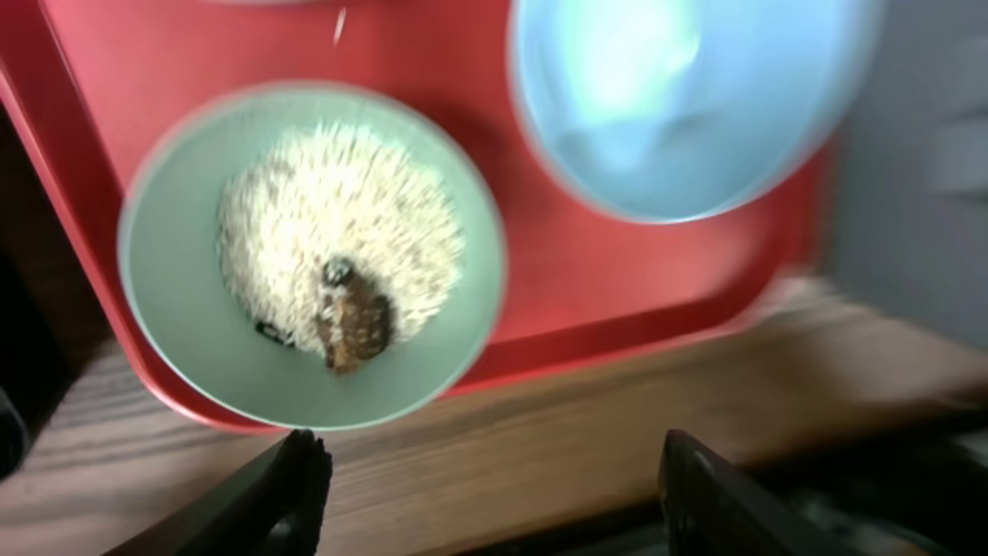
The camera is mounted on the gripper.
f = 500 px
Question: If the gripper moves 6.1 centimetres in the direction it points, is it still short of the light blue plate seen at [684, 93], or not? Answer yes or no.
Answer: Yes.

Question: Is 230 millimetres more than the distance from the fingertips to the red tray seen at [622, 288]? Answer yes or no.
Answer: Yes.

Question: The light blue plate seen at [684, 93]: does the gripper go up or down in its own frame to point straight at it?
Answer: Up.

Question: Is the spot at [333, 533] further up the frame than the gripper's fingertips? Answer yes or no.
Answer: No.

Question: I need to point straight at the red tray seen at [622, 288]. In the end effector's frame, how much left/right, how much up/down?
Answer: Right: 0.061 metres / down: 0.037 metres.

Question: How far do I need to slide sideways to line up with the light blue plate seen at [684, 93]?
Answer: Right: 0.078 metres.

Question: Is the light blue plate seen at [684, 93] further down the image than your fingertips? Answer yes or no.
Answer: No.

